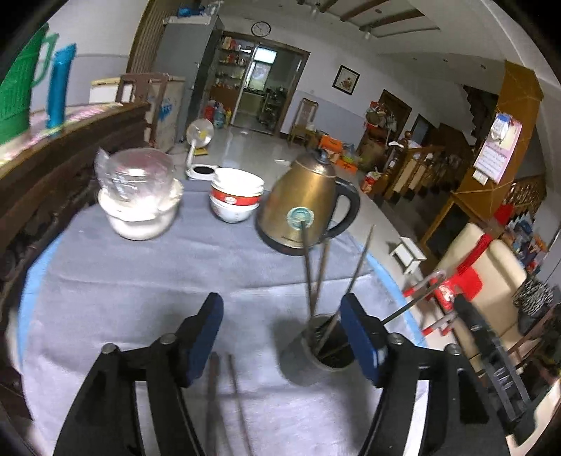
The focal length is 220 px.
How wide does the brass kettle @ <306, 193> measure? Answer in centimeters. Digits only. 22.0
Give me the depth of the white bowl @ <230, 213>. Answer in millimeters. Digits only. 467
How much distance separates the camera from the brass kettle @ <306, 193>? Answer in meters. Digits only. 0.420
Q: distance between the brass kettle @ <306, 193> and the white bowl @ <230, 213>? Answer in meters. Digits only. 0.172
